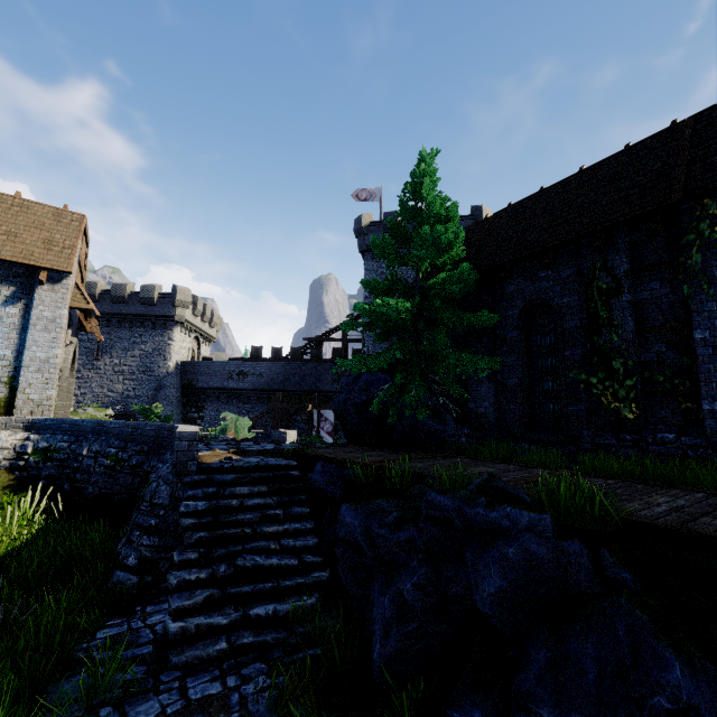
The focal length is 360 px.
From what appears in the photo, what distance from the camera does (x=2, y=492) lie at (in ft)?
32.5

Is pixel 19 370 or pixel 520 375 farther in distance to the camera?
pixel 19 370

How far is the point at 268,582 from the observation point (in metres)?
5.33

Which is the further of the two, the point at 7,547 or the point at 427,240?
the point at 427,240

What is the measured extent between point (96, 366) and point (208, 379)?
966cm

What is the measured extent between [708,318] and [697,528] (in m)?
6.12

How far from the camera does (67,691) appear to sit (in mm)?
3887

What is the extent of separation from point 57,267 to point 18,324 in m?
2.41

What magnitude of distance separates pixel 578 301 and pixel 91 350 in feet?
124

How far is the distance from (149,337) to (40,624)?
32589 mm

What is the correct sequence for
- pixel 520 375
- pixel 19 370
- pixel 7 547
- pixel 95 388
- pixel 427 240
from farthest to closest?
pixel 95 388, pixel 19 370, pixel 520 375, pixel 427 240, pixel 7 547

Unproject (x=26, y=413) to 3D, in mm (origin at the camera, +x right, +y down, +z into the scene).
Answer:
(-11524, 1924, 12438)

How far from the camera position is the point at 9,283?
12688 mm

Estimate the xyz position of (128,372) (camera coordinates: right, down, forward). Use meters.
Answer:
(-20.91, 1.27, 32.56)

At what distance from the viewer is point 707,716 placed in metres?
2.06

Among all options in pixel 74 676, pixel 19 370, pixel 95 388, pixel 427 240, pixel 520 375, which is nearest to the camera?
pixel 74 676

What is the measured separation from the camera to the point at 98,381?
32250 mm

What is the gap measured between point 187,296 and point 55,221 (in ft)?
64.4

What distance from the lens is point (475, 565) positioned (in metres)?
3.55

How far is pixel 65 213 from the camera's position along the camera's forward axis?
14.9 m

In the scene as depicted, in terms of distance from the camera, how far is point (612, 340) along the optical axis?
882 centimetres

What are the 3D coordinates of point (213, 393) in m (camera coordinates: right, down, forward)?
(-13.90, 3.38, 34.34)

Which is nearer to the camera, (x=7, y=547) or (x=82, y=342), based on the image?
(x=7, y=547)
